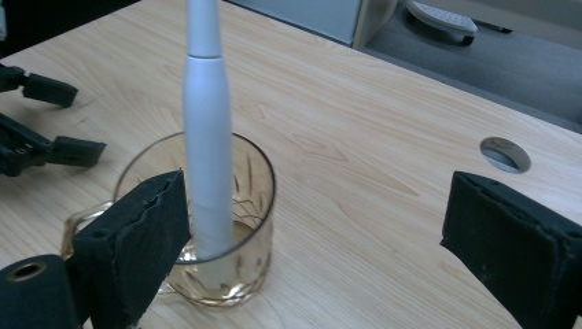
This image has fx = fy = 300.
What's the depth of the point at (x=405, y=281) in this frame? In cm, please. A rough figure will do. Answer: 22 centimetres
What's the depth of the point at (x=387, y=144) in this frame? In cm, please. A rough figure will do. Answer: 31 centimetres
What's the depth of the point at (x=408, y=147) in this frame? In cm, please. A rough figure will do. Answer: 31 centimetres
What's the depth of the point at (x=107, y=144) in this frame? In cm, please. A rough figure will do. Answer: 29 centimetres
What's the depth of the point at (x=36, y=19) in this frame? In cm, please. A rough figure will do. Answer: 112 centimetres
What's the depth of the point at (x=28, y=237) in this frame? In cm, please. A rough figure will do. Answer: 23 centimetres
How far off is the point at (x=66, y=213) from whoever took this picture? In cm, please. A rough figure will do. Answer: 24 centimetres
